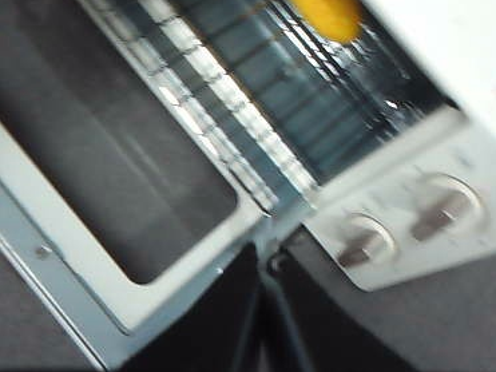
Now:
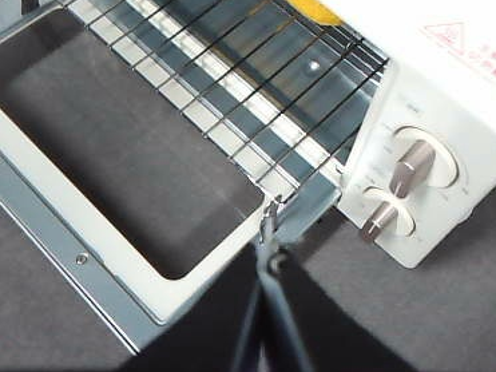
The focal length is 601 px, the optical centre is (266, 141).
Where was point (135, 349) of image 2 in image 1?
[97, 360]
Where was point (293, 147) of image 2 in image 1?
[269, 156]
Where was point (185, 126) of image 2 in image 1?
[146, 109]
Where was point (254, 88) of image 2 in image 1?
[230, 85]
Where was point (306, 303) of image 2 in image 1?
on the gripper
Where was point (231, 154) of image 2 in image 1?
[206, 153]
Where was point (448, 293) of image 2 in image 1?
[385, 315]
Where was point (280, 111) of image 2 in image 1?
[255, 114]
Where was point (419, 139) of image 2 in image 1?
[455, 189]
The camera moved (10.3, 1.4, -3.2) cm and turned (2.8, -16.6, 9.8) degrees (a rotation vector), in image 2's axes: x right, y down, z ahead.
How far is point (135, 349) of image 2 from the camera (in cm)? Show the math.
In image 1: (97, 360)
Lens distortion: small
With the camera's turn undone = (97, 360) rotated by (-2.8, 16.6, -9.8) degrees = (314, 398)
Parallax in x = 314 - 135 = 179 px
Pixels from centre = 314 - 266 = 48 px
Depth = (focal length * move right - pixels from centre * move ahead) / parallax = (601 * 10.3 - 48 * (-3.2)) / 179 = (6190.3 - (-153.6)) / 179 = 6343.9 / 179 = 35.4 cm
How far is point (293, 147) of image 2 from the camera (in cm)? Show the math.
In image 1: (269, 156)
Lens distortion: small
With the camera's turn undone = (269, 156) rotated by (-2.8, 16.6, -9.8) degrees = (453, 171)
Parallax in x = 453 - 293 = 160 px
Pixels from centre = 453 - 266 = 187 px
Depth = (focal length * move right - pixels from centre * move ahead) / parallax = (601 * 10.3 - 187 * (-3.2)) / 160 = (6190.3 - (-598.4)) / 160 = 6788.7 / 160 = 42.4 cm
